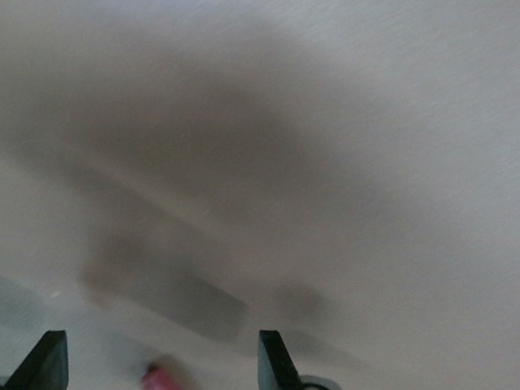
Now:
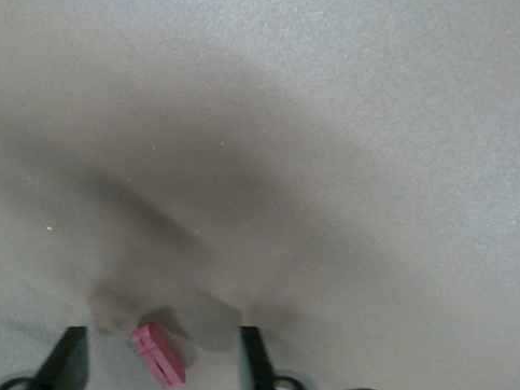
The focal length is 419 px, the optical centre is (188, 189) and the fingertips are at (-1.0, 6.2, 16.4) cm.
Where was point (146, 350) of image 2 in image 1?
out of view
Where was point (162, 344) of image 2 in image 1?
[171, 387]
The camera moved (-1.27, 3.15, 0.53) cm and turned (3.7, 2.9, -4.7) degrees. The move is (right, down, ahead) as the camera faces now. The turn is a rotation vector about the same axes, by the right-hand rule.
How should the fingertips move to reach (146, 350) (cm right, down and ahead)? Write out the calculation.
In image 1: out of view, so can't triangulate
Estimated depth: about 15.5 cm
Right of the camera = (x - centre x) * depth / focal length = (146 - 188) * 15.5 / 419 = -1.6 cm
Down from the camera = (y - centre y) * depth / focal length = (350 - 189) * 15.5 / 419 = 6.0 cm
From the fingertips = (right, down, depth) - fingertips = (-1.6, 6.0, 15.5) - (-1.0, 6.2, 16.4) = (-0.6, -0.2, -0.9) cm
Would closing now pinch that exact spot? yes
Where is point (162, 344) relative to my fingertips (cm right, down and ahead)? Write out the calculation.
In image 1: (171, 387)
Lens distortion: small
Corrected for the turn = (171, 387) rotated by (-3.7, -2.9, 4.7) degrees = (131, 419)
Disparity in y = 419 - 344 = 75 px
Pixels from centre = 419 - 189 = 230 px
Depth = (focal length * move down - pixels from centre * move ahead) / disparity = (419 * 3.15 - 230 * 0.53) / 75 = (1319.85 - 121.9) / 75 = 1197.95 / 75 = 16.0 cm
Right of the camera = (x - centre x) * depth / focal length = (162 - 188) * 16.0 / 419 = -1.0 cm
Down from the camera = (y - centre y) * depth / focal length = (344 - 189) * 16.0 / 419 = 5.9 cm
From the fingertips = (right, down, depth) - fingertips = (-1.0, 5.9, 16.0) - (-1.0, 6.2, 16.4) = (0.0, -0.3, -0.4) cm
Would closing now pinch that exact spot? yes
